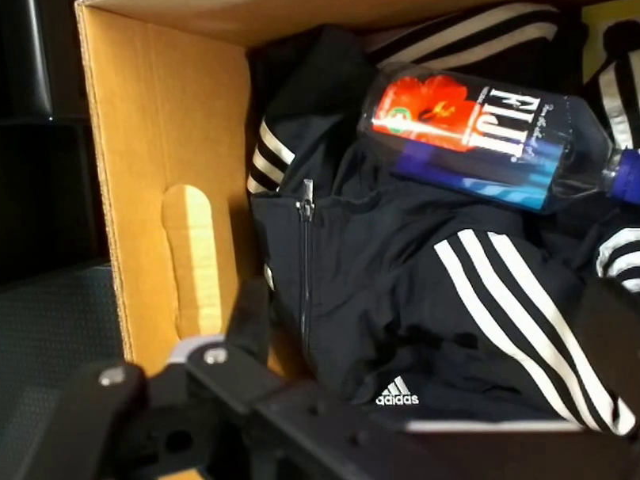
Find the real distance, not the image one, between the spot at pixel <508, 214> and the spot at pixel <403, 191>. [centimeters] 7.4
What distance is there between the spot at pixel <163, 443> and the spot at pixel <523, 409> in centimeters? 36.1
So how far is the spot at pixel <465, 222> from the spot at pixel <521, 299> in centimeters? 6.9
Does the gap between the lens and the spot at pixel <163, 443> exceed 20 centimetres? no
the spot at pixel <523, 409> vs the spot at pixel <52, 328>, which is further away spot at pixel <52, 328>
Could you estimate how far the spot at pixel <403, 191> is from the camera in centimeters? 41.7
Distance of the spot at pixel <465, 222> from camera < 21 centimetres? no
